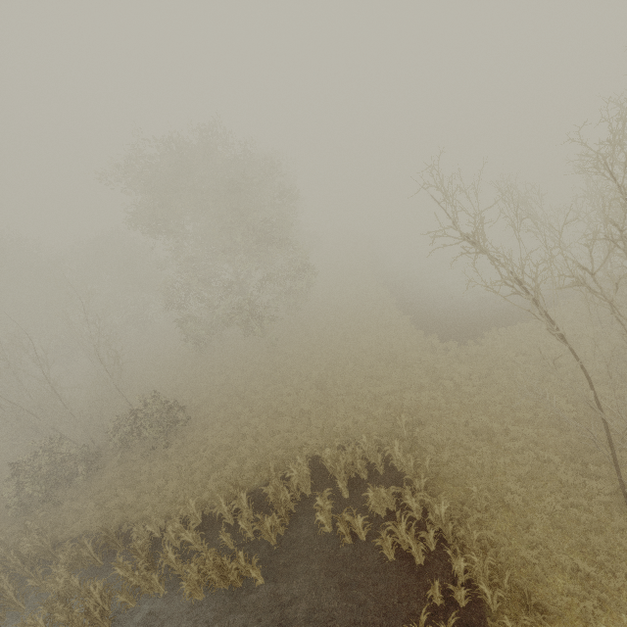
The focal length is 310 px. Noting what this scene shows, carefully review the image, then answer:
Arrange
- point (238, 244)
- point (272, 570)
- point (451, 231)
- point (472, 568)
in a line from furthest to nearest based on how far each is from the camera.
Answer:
point (451, 231), point (238, 244), point (272, 570), point (472, 568)

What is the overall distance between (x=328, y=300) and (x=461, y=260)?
15.2m

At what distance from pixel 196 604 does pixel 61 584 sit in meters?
6.18

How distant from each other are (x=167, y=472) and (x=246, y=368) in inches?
385

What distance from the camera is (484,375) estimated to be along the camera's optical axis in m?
17.2

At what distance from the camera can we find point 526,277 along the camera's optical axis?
2639 centimetres

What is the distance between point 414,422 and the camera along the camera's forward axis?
15.7 metres

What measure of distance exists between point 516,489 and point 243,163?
27.6 meters

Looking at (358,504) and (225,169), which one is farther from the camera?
(225,169)

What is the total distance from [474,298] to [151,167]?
26.9 metres

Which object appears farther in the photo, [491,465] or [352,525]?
[491,465]

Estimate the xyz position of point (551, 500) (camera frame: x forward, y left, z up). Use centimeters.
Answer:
(1074, -814, -639)

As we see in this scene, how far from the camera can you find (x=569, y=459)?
39.9 feet

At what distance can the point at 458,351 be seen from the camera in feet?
64.6

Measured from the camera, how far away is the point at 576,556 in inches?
377

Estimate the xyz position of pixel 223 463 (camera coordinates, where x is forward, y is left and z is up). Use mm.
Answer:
(17453, 4991, -8372)

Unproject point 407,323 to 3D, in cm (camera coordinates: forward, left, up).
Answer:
(2462, -735, -81)

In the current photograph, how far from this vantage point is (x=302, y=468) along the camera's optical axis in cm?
1402

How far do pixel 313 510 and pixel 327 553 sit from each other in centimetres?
184

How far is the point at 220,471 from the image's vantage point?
17.0 meters

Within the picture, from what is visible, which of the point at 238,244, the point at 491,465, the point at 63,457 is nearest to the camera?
the point at 491,465

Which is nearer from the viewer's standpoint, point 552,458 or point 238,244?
point 552,458
